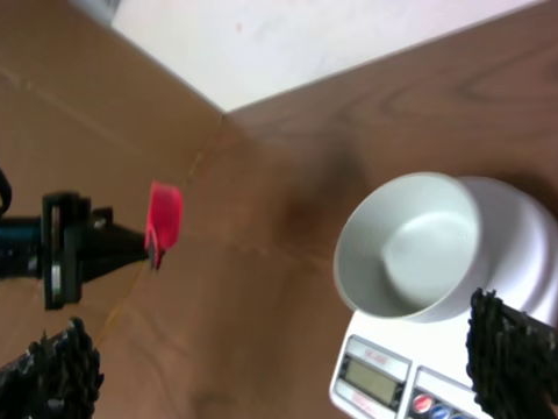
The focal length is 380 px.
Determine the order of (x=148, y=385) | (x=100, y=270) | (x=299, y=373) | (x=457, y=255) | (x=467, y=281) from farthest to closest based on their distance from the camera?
(x=148, y=385)
(x=299, y=373)
(x=100, y=270)
(x=457, y=255)
(x=467, y=281)

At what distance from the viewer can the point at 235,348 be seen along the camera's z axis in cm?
50.3

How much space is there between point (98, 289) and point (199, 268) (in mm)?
353

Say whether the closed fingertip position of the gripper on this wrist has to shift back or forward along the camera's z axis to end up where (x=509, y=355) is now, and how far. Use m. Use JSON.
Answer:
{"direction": "back", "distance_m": 0.017}

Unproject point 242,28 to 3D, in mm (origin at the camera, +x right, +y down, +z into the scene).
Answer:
(-66, -326, 675)

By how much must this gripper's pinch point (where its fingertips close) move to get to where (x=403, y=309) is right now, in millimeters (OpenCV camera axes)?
(100, 43, 201)

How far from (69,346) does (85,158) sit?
0.888 m

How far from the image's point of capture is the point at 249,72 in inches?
31.64

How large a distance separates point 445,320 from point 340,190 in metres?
0.247

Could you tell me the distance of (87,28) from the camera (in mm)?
846

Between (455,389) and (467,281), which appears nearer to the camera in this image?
(467,281)

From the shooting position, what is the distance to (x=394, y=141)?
0.473 meters

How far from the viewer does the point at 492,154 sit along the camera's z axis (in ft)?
1.186

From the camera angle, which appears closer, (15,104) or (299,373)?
(299,373)

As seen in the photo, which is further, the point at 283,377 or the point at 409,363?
the point at 283,377

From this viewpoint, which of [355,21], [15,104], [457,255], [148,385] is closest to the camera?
[457,255]

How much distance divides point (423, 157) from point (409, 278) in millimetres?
167

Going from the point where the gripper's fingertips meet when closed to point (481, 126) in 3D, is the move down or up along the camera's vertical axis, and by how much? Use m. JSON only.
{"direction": "up", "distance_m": 0.119}

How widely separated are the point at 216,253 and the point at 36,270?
14.83 inches

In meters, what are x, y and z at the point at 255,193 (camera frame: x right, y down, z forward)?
(-0.043, -0.028, 0.678)

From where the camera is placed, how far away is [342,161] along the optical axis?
21.00 inches

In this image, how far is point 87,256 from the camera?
32.7 cm

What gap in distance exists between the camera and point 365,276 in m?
0.324

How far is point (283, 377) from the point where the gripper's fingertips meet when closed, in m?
0.356

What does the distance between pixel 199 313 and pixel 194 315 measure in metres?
0.012

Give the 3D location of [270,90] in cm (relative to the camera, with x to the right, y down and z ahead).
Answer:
(-2.0, -26.2, 82.8)

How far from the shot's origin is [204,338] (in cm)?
57.1
